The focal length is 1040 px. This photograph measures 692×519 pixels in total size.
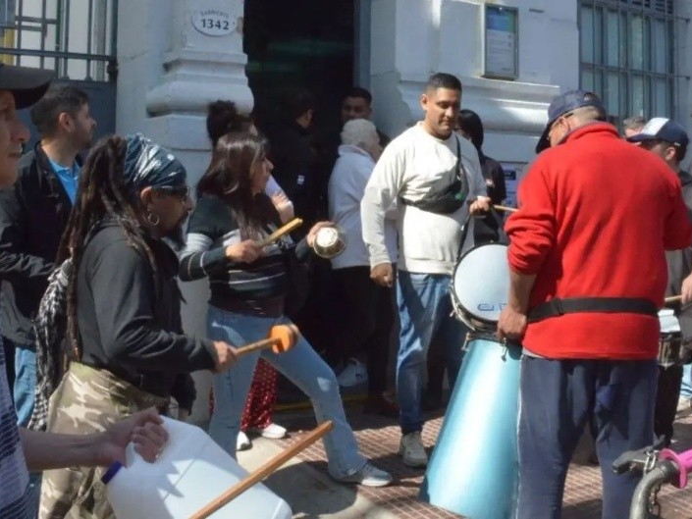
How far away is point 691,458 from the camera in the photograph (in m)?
2.16

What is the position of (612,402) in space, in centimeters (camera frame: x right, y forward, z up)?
(92, 356, -49)

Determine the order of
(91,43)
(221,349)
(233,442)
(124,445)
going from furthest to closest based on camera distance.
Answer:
(91,43)
(233,442)
(221,349)
(124,445)

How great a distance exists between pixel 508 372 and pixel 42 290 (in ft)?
6.43

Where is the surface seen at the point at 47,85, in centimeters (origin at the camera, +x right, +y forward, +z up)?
(-54, 187, 31)

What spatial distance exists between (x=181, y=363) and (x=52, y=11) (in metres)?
3.34

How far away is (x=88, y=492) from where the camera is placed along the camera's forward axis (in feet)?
10.4

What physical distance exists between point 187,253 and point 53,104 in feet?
2.75

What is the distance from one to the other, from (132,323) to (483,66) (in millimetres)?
4443

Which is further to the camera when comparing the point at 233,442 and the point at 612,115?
the point at 612,115

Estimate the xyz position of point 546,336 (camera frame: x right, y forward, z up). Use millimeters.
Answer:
(695, 3597, -266)

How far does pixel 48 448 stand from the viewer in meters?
2.09

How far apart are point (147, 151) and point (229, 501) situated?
119 cm

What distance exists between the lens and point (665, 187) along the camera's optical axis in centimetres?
362

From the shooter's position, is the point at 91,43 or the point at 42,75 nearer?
the point at 42,75

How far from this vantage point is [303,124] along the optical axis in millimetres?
5925

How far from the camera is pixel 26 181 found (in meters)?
4.17

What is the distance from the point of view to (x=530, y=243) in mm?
3501

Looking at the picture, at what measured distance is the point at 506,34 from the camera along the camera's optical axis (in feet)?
23.2

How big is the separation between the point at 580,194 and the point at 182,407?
5.04ft

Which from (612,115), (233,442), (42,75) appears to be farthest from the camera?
(612,115)

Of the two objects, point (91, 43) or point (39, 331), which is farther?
point (91, 43)

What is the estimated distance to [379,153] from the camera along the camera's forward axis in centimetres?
621
